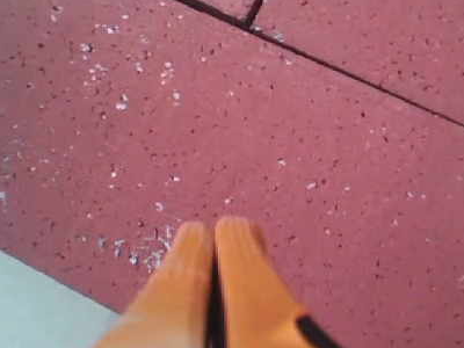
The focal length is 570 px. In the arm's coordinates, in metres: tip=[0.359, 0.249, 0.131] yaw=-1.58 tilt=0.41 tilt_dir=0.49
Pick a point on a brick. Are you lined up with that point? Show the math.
Brick: at (99, 115)
Going straight down, the gripper lands at: (266, 197)
Gap right in the image: about -0.067 m
Gap up in the image: about 0.030 m
Image right, in the arm's axes = (cos(yaw), sin(yaw)) = (cos(-1.58), sin(-1.58)) = (-0.009, -1.000)
Image up, in the arm's axes = (-sin(yaw), cos(yaw)) = (1.000, -0.009)
Move = gap right * image right + gap up * image up = -0.067 * (-0.009, -1.000) + 0.030 * (1.000, -0.009) = (0.031, 0.067) m
New position = tip + move = (0.359, 0.249) + (0.031, 0.067) = (0.390, 0.316) m
Length of the move = sqrt(0.031^2 + 0.067^2) = 0.074 m
Lined up (within 0.02 m)? 0.074 >= 0.02, so no
